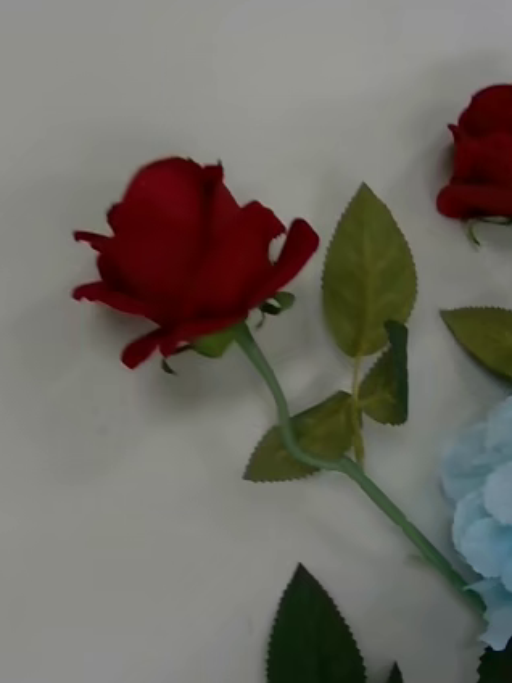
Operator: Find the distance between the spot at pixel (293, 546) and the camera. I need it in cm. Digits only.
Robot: 28.6
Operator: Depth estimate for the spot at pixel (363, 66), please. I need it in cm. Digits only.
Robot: 33.6
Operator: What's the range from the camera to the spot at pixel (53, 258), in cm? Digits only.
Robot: 27.7
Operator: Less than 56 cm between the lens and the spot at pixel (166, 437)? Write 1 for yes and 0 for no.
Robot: 1
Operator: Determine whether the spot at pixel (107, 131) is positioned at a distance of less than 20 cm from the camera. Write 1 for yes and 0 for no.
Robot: 0
